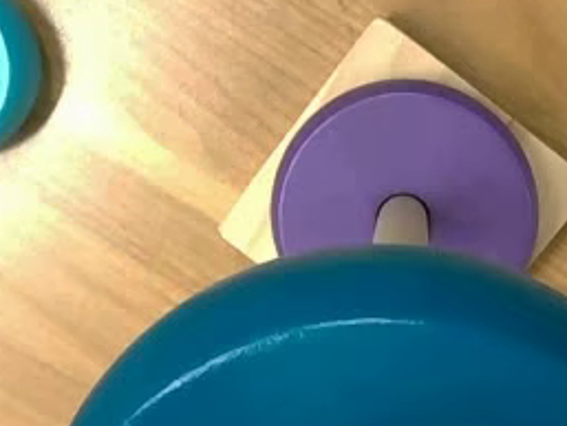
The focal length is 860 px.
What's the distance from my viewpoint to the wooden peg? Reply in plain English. Roughly 22.4 centimetres.
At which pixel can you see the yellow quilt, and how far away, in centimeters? I can't find the yellow quilt in this picture.
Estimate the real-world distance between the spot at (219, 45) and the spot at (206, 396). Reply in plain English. 21.4 centimetres or so.
